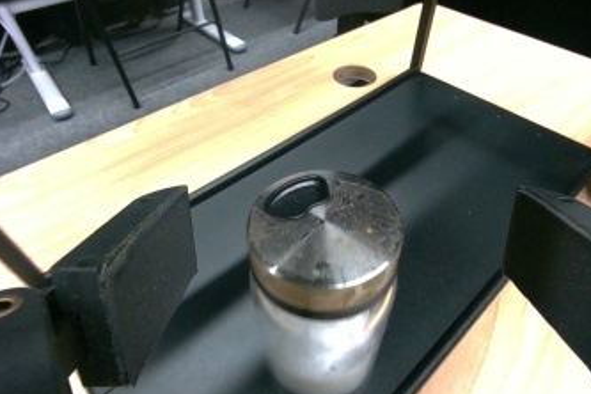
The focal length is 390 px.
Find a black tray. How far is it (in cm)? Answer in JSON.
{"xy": [448, 151], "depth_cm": 32.8}
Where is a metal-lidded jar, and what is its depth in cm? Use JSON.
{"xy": [325, 228], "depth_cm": 13.2}
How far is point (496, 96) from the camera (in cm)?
40.4
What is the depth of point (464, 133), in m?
0.347
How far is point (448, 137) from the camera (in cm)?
34.2
